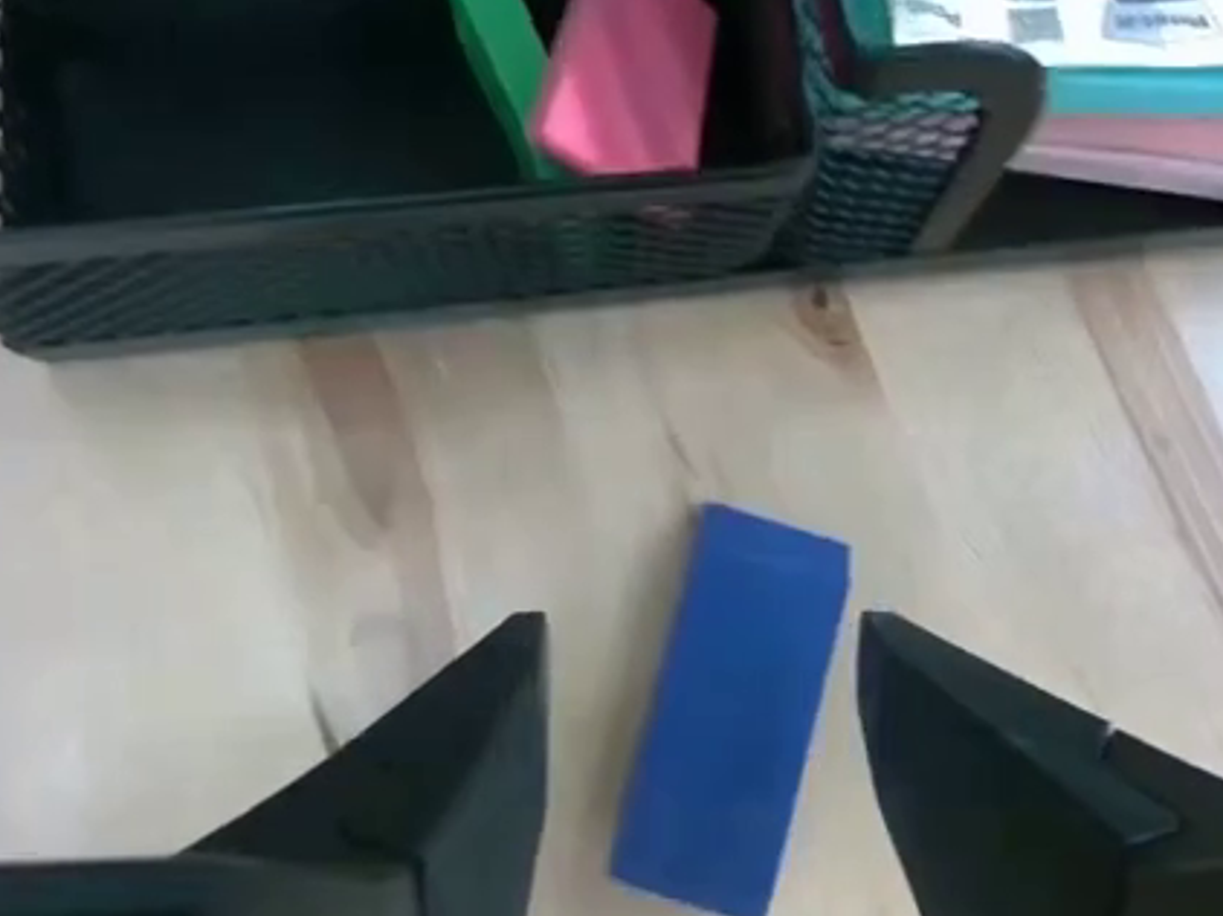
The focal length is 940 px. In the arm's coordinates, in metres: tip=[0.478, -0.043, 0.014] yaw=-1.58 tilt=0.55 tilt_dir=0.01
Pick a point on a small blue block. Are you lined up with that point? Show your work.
Small blue block: at (734, 708)
Going straight down, the gripper lands at: (719, 651)
Offset right in the picture ~ 0.002 m
Offset up in the picture ~ -0.007 m
Picture right, in the arm's axes = (cos(yaw), sin(yaw)) = (cos(-1.58), sin(-1.58)) = (-0.009, -1.000)
Picture up, in the arm's axes = (-sin(yaw), cos(yaw)) = (1.000, -0.009)
Move = offset right * picture right + offset up * picture up = 0.002 * (-0.009, -1.000) + (-0.007) * (1.000, -0.009) = (-0.007, -0.002) m
Goal = tip + move = (0.478, -0.043) + (-0.007, -0.002) = (0.471, -0.045) m
Length of the move = sqrt((-0.007)**2 + (-0.002)**2) = 0.007 m
Lined up (within 0.02 m)? 0.007 < 0.02, so yes
